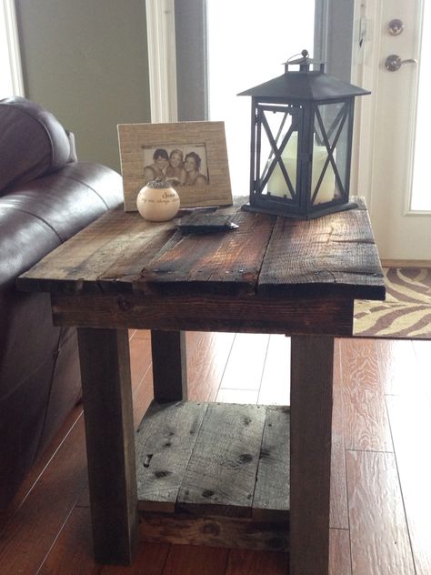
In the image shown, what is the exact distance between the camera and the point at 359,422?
78.3 inches

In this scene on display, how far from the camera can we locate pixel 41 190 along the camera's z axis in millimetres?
1684

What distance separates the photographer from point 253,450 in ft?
5.40

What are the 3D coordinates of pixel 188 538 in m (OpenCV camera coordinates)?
(-0.06, 0.53, 1.49)

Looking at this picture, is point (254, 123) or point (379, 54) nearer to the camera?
point (254, 123)

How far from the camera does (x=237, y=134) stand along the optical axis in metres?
3.33

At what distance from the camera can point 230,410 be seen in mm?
1817

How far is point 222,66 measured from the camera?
3.27 meters

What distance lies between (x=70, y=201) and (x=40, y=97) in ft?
6.09

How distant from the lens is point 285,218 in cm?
154

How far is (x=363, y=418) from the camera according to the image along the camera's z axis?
2.01m

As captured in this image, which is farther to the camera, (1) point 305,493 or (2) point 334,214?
(2) point 334,214

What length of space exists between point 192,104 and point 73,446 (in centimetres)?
193

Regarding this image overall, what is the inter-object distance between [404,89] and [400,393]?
1.62 m

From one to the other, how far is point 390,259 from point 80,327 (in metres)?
2.43

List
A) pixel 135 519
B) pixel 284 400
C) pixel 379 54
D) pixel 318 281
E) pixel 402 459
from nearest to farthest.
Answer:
pixel 318 281 < pixel 135 519 < pixel 402 459 < pixel 284 400 < pixel 379 54

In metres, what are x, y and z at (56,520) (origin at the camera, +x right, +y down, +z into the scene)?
(-0.36, 0.53, 1.59)

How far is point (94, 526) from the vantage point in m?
1.45

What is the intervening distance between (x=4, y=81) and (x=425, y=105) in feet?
6.47

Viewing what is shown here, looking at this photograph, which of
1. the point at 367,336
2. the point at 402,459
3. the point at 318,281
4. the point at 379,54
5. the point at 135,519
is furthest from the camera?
the point at 379,54

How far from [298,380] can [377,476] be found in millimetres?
637

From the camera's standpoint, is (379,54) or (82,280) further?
(379,54)

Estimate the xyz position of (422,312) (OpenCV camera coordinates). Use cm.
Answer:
(82, 10, 279)
